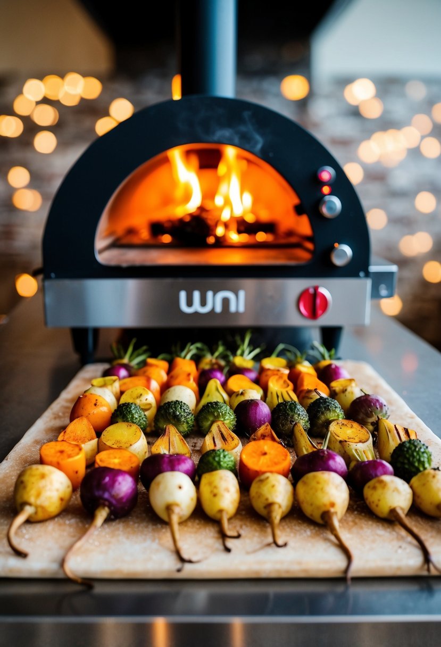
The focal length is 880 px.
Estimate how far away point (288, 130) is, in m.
1.132
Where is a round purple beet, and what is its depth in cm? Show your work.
Pixel: (318, 464)
Opposite edges: (291, 467), (344, 461)
Apparent span = √((344 - 291)² + (467 - 461)²) = 53 px
Physical span ≈ 4.9 cm
Depth = focal length · physical span / apparent span = 880 · 4.9 / 53 = 81.4 cm
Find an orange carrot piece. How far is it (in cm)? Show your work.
Pixel: (263, 460)
Opposite edges: (239, 467), (289, 453)
Apparent span = √((289 - 239)² + (467 - 453)²) = 52 px
Physical span ≈ 4.9 cm
Depth = focal length · physical span / apparent span = 880 · 4.9 / 52 = 82.9 cm
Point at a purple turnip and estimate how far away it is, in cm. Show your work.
Pixel: (102, 505)
Opposite edges: (68, 575), (119, 470)
Apparent span = √((119 - 68)² + (575 - 470)²) = 117 px
Physical span ≈ 10.1 cm
Depth = focal length · physical span / apparent span = 880 · 10.1 / 117 = 76.0 cm
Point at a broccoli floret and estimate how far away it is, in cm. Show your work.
Pixel: (410, 458)
Opposite edges: (394, 473), (425, 445)
Apparent span = √((425 - 394)² + (473 - 445)²) = 42 px
Physical span ≈ 3.9 cm
Depth = focal length · physical span / apparent span = 880 · 3.9 / 42 = 81.7 cm
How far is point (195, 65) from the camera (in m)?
1.332
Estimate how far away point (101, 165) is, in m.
1.137
